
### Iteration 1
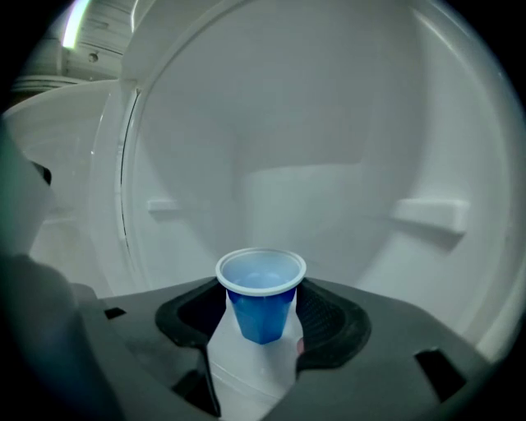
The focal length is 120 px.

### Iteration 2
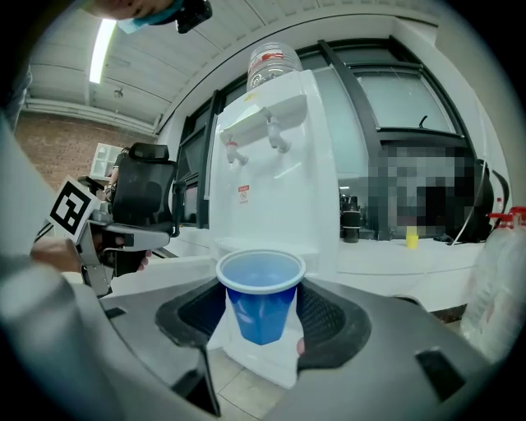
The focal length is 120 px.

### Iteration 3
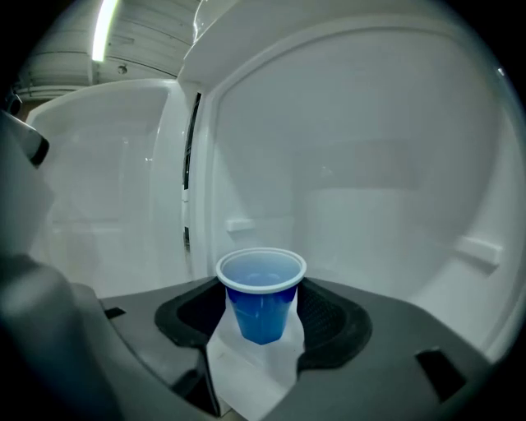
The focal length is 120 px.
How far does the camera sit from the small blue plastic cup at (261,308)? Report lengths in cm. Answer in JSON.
{"estimate_cm": 6.9}
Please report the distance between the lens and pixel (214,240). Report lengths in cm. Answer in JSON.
{"estimate_cm": 11.0}
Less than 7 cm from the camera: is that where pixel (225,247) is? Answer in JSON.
{"estimate": false}
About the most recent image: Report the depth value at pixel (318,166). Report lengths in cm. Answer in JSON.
{"estimate_cm": 19.1}
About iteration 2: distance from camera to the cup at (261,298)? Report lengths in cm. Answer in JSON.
{"estimate_cm": 7.6}
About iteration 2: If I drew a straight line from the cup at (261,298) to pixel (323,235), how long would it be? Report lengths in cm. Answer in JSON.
{"estimate_cm": 12.8}
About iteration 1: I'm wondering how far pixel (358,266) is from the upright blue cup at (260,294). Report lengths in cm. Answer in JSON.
{"estimate_cm": 15.5}
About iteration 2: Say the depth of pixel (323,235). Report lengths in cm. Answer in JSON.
{"estimate_cm": 16.7}
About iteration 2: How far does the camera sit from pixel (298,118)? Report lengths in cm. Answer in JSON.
{"estimate_cm": 21.3}
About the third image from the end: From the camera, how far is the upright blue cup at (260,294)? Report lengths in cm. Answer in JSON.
{"estimate_cm": 6.4}
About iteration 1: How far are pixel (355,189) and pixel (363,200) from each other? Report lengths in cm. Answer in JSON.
{"estimate_cm": 1.9}
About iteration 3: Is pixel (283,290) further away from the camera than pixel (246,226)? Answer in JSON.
{"estimate": false}
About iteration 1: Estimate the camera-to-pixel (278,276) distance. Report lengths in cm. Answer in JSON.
{"estimate_cm": 9.8}
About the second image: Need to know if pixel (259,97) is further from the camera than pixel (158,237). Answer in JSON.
{"estimate": true}
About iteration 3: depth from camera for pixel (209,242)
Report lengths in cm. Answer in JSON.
{"estimate_cm": 10.8}
